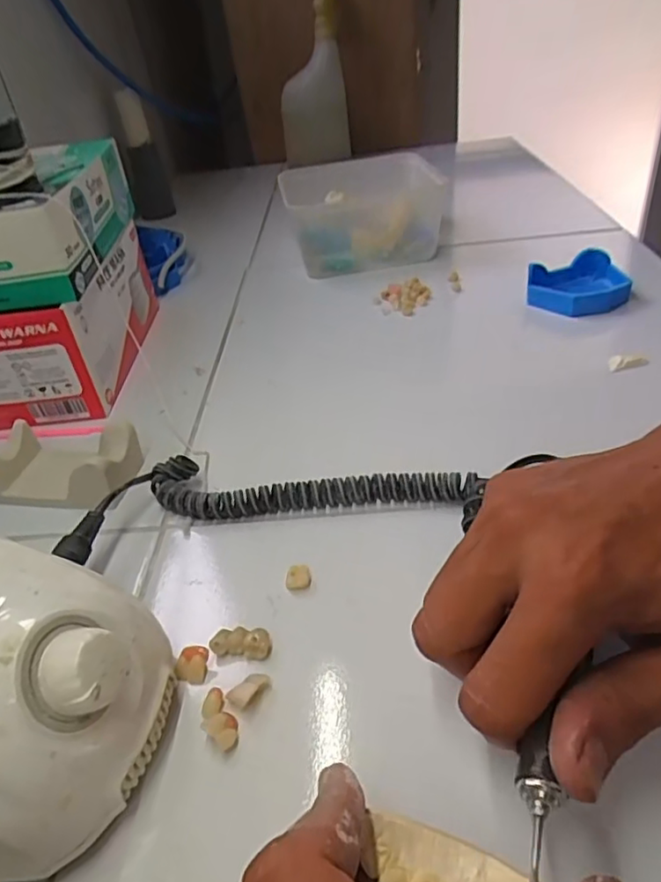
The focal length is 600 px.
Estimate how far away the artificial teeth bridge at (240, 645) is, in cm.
27.1
